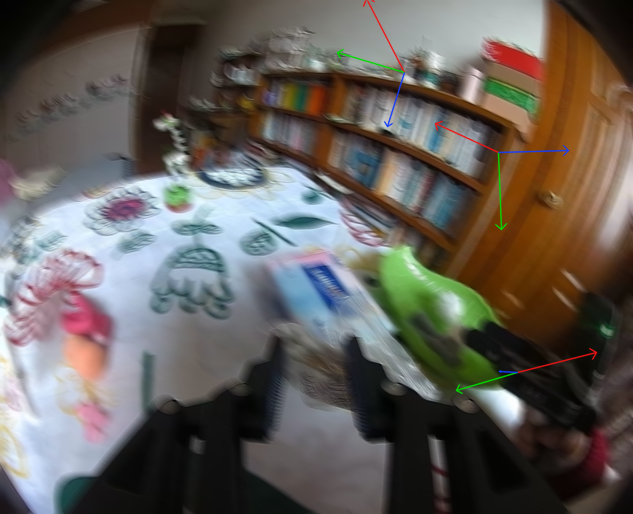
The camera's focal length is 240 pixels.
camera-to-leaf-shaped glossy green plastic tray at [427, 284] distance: 35 cm.
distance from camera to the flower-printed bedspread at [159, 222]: 32 cm.
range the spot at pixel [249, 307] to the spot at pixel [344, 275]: 11 cm.
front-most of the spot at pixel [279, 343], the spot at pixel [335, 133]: The spot at pixel [279, 343].
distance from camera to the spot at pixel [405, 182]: 92 cm.
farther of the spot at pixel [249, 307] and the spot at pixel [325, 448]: The spot at pixel [249, 307].
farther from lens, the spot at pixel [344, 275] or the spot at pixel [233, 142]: The spot at pixel [233, 142].
